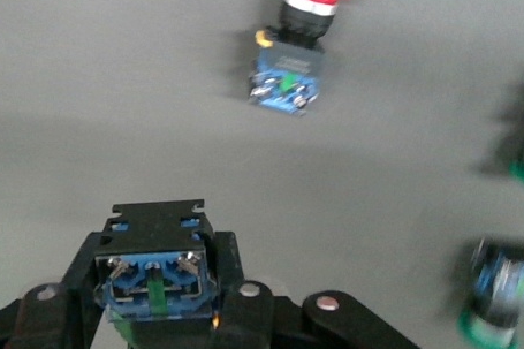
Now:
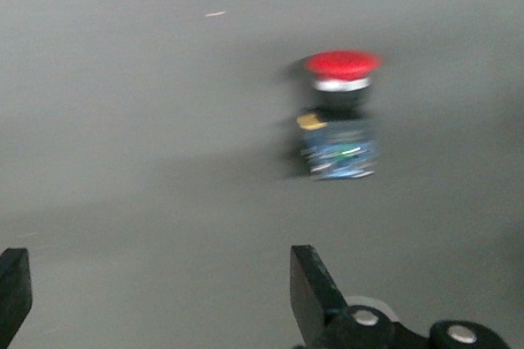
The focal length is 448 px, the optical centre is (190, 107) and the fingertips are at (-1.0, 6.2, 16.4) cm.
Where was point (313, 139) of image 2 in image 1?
[264, 58]
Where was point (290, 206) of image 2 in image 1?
[218, 126]
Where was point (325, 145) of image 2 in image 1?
[272, 67]
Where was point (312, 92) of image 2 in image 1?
[278, 8]
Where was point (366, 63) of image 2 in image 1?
out of view
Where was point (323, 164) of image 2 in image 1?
[264, 87]
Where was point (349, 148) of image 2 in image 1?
[293, 78]
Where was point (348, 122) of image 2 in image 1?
[301, 50]
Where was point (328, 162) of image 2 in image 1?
[270, 87]
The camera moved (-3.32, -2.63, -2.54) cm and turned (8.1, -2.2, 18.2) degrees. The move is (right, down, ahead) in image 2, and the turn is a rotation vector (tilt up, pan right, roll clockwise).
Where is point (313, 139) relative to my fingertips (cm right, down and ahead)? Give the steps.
In image 1: (264, 58)
Lens distortion: small
Corrected for the turn = (264, 58) rotated by (-8.1, 2.2, -18.2) degrees = (272, 97)
Shift in y = 97 - 139 = -42 px
Pixels from centre = 97 - 107 = -10 px
Depth = (focal length · move down - pixels from centre · move ahead) / shift = (448 · (-2.63) - (-10) · (-2.54)) / (-42) = (-1178.24 - 25.4) / (-42) = -1203.64 / (-42) = 28.7 cm
Right of the camera = (x - centre x) · depth / focal length = (313 - 190) · 28.7 / 448 = 7.9 cm
Down from the camera = (y - centre y) · depth / focal length = (139 - 107) · 28.7 / 448 = 2.0 cm
From the fingertips = (right, down, depth) - fingertips = (7.9, 2.0, 28.7) - (-1.0, 6.2, 16.4) = (8.9, -4.2, 12.3) cm
Between the fingers? no
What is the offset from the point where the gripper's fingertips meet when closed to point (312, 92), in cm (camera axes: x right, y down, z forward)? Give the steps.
In image 1: (278, 8)
Lens distortion: small
Corrected for the turn = (278, 8) rotated by (-8.1, 2.2, -18.2) degrees = (268, 47)
Shift in y = 47 - 92 = -45 px
Pixels from centre = 47 - 107 = -60 px
Depth = (focal length · move down - pixels from centre · move ahead) / shift = (448 · (-2.63) - (-60) · (-2.54)) / (-45) = (-1178.24 - 152.4) / (-45) = -1330.64 / (-45) = 29.6 cm
Right of the camera = (x - centre x) · depth / focal length = (312 - 190) · 29.6 / 448 = 8.1 cm
Down from the camera = (y - centre y) · depth / focal length = (92 - 107) · 29.6 / 448 = -1.0 cm
From the fingertips = (right, down, depth) - fingertips = (8.1, -1.0, 29.6) - (-1.0, 6.2, 16.4) = (9.1, -7.2, 13.2) cm
Between the fingers? no
